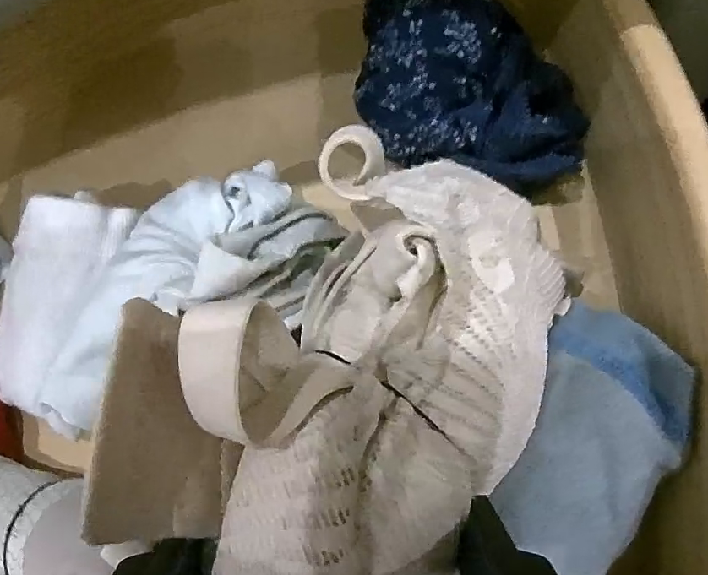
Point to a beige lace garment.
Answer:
(420, 393)

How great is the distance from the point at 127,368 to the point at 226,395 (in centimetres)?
2.0

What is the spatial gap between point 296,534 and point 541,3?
0.220 m

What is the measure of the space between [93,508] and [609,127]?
0.185 meters

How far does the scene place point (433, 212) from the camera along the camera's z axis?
138 millimetres

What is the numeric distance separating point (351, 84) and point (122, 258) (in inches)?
5.00

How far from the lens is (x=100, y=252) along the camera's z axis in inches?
7.11

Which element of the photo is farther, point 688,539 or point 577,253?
point 577,253

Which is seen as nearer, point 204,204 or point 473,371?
point 473,371

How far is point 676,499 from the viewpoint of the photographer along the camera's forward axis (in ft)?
0.425

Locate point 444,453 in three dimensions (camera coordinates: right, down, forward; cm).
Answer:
(2.1, 3.7, 11.3)

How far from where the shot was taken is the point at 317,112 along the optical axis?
0.224m

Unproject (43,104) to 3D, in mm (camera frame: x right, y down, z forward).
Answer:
(-186, -122, 266)

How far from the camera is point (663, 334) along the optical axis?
140mm

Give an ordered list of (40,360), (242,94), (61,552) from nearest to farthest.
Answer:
(61,552)
(40,360)
(242,94)

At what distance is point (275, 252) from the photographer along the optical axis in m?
0.157

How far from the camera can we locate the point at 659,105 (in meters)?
0.121

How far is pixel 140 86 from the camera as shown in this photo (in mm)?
251
